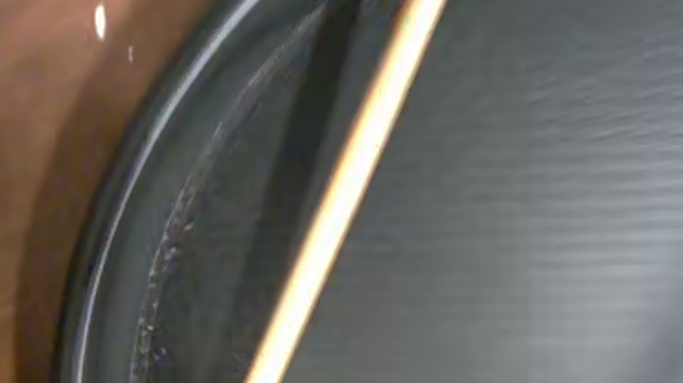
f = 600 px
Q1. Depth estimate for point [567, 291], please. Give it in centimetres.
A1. 16.1 centimetres

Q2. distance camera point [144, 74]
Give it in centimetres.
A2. 16.3 centimetres

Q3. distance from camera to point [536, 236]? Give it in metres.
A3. 0.160 metres

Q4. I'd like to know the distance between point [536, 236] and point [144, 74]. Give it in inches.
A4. 4.5 inches

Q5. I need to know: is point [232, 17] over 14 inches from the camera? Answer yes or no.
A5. no

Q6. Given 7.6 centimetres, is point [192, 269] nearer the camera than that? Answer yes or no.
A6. no

